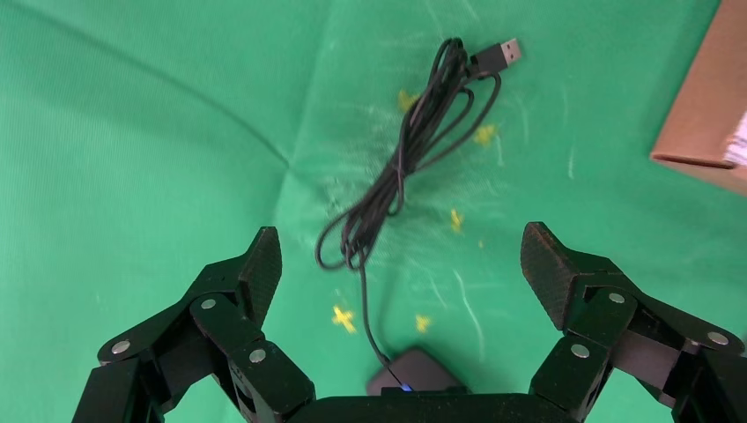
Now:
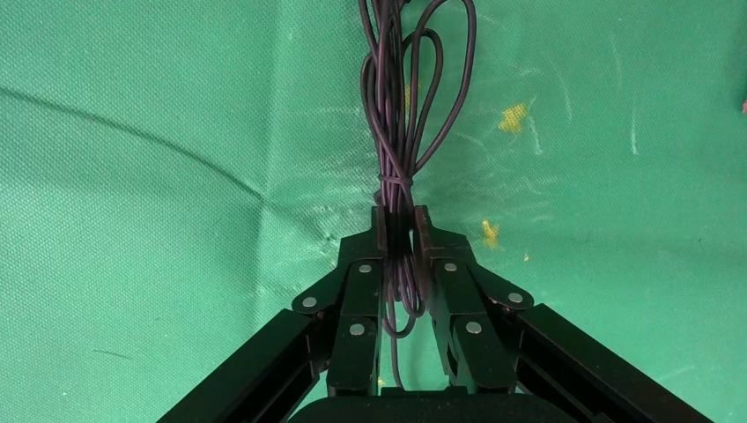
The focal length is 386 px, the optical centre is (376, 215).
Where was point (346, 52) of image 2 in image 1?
[371, 65]
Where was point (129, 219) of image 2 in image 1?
[181, 163]
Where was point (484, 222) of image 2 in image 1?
[453, 211]
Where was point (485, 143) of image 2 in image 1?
[462, 150]
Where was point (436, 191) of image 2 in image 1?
[421, 180]
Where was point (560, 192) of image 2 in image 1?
[512, 197]
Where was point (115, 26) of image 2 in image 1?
[204, 16]
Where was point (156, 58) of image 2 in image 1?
[229, 44]
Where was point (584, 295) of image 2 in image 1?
[520, 282]
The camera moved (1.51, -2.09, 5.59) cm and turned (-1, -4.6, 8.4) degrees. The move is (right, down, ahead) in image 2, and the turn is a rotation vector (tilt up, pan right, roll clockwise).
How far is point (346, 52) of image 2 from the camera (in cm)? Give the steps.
In image 1: (371, 65)
Lens distortion: small
Corrected for the turn = (371, 65) rotated by (1, 4.6, -8.4) degrees = (379, 57)
Parallax in x = 379 − 346 = 33 px
Pixels from centre = 379 − 376 = 3 px
Depth = (focal length × move right − pixels from centre × move ahead) / parallax = (386 × 1.51 − 3 × 5.59) / 33 = (582.86 − 16.77) / 33 = 566.09 / 33 = 17.2 cm
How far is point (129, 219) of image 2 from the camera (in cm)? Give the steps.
In image 1: (181, 163)
Lens distortion: small
Corrected for the turn = (181, 163) rotated by (1, 4.6, -8.4) degrees = (212, 184)
Parallax in x = 212 − 129 = 83 px
Pixels from centre = 212 − 376 = -164 px
Depth = (focal length × move right − pixels from centre × move ahead) / parallax = (386 × 1.51 − (-164) × 5.59) / 83 = (582.86 − (-916.76)) / 83 = 1499.62 / 83 = 18.1 cm
